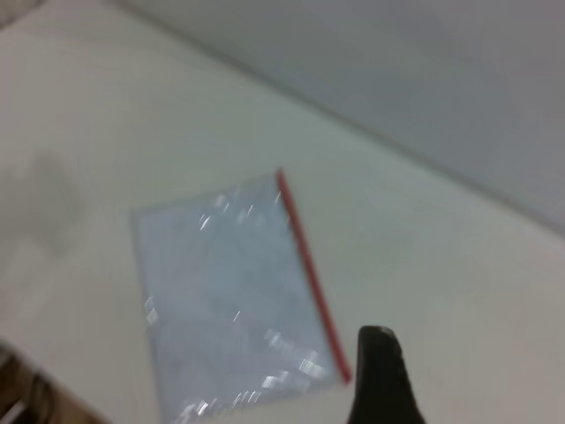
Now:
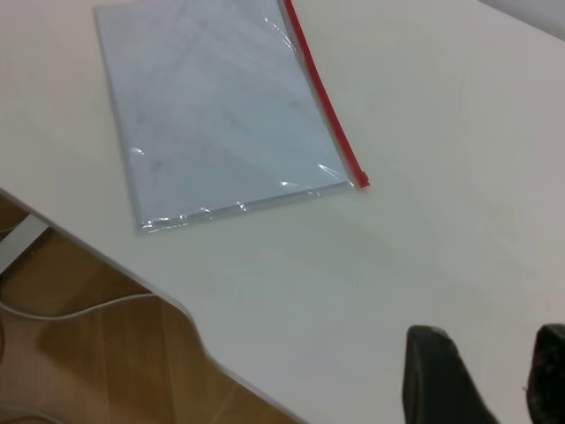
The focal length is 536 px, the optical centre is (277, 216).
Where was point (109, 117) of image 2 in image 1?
[140, 317]
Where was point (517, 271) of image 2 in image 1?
out of view
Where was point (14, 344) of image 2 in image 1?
out of view
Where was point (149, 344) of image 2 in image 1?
out of view
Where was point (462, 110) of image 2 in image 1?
[436, 303]
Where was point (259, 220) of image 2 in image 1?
[258, 417]
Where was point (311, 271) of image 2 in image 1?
out of view
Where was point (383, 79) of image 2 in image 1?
[369, 271]
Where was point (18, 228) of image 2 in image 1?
hidden
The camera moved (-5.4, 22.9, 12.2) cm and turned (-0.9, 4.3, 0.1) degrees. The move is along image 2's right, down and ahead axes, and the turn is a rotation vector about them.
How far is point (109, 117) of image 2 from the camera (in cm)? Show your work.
Same point in image 1: (140, 317)
Lens distortion: small
Corrected for the turn = (140, 317) rotated by (0.9, -4.3, -0.1) degrees = (97, 311)
Shift in y = 311 − 117 = 194 px
Pixels from centre = 311 − 216 = 95 px
Depth = (focal length × move down − pixels from centre × move ahead) ÷ shift = (536 × 22.9 − 95 × 12.2) ÷ 194 = (12274.4 − 1159) ÷ 194 = 11115.4 ÷ 194 = 57.3 cm
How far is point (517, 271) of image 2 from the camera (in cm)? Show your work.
Same point in image 1: out of view, so can't triangulate
Depth by eye ≈ 53.0 cm
